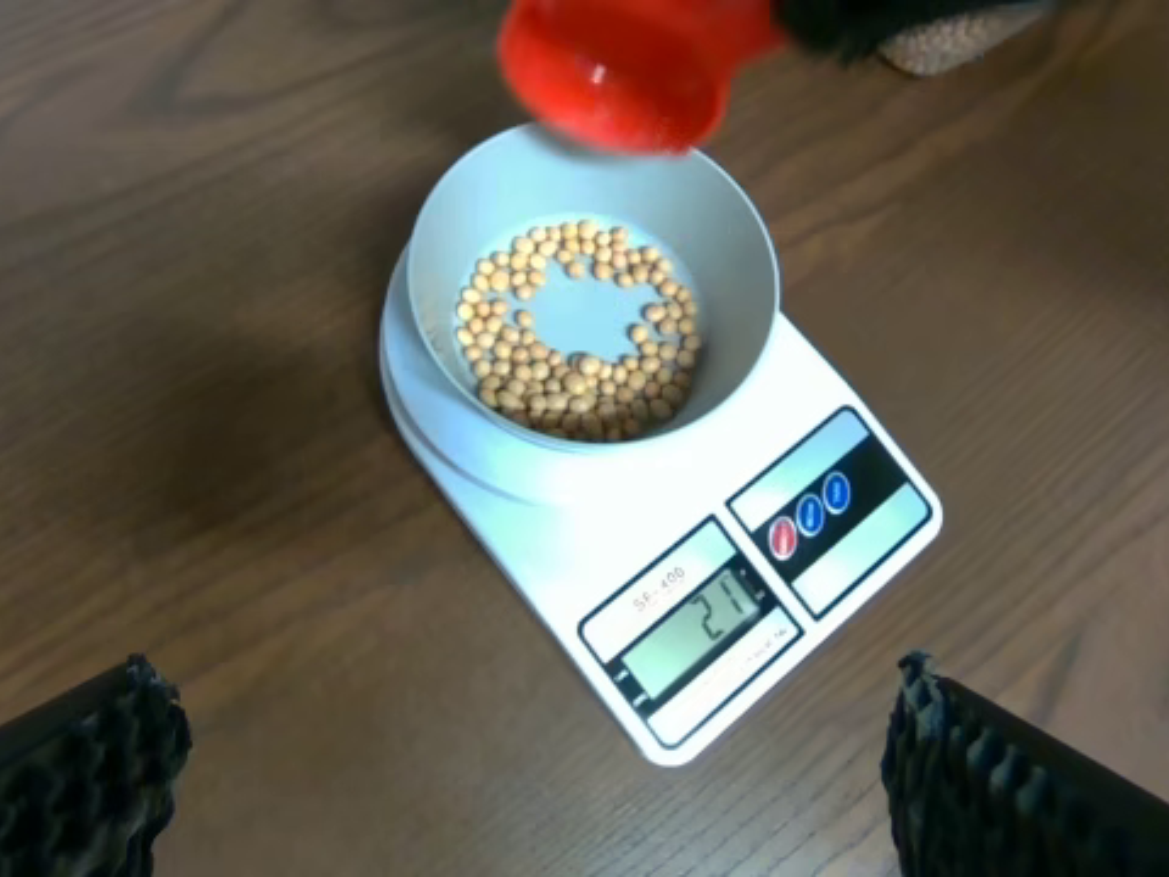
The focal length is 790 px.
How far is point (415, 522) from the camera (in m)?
0.31
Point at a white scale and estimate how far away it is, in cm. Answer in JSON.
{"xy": [690, 593], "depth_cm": 28.7}
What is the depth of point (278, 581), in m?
0.30
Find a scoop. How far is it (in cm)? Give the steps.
Location: (619, 64)
Opposite edges: (505, 76), (731, 76)
Size in pixels = 731 - 505 = 226 px
Actual size ≈ 6.3 cm
Distance from the camera = focal length · actual size / size in pixels = 790 · 6.3 / 226 = 22.0 cm
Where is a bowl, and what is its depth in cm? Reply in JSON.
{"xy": [527, 181], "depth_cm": 28.4}
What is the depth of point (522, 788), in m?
0.28
